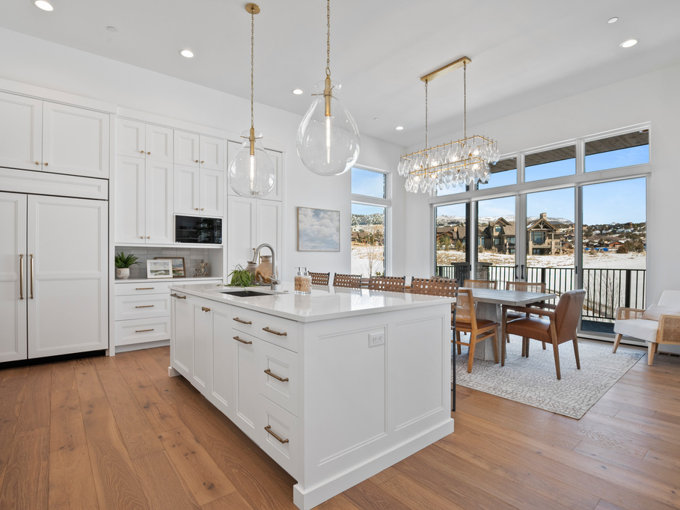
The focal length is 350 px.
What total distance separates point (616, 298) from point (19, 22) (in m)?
7.65

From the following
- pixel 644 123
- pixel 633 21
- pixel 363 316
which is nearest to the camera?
pixel 363 316

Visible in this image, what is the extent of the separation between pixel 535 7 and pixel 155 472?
4.54m

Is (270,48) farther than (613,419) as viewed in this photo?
Yes

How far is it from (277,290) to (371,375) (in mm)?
1209

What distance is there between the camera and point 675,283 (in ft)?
13.7

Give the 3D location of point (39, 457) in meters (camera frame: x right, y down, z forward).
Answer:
(-1.62, 1.09, 1.91)

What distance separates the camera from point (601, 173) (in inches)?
188

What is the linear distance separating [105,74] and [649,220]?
267 inches

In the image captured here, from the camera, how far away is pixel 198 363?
2.61 metres

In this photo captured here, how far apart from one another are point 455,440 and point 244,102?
199 inches

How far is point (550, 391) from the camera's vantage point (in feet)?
9.50

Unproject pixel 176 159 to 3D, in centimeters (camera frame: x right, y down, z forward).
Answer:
(-203, -118, 440)

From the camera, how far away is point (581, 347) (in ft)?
14.6

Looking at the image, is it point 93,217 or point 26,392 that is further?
point 93,217

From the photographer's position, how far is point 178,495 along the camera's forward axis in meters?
1.60

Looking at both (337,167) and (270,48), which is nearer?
(337,167)

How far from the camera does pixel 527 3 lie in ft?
10.4

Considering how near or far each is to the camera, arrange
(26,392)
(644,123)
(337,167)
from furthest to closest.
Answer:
(644,123) > (26,392) > (337,167)

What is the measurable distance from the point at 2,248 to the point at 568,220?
680cm

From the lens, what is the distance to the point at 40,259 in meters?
3.56

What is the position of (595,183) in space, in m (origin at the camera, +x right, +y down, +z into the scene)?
(3.52, -0.99, 4.90)

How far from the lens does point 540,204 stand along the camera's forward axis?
17.9 ft
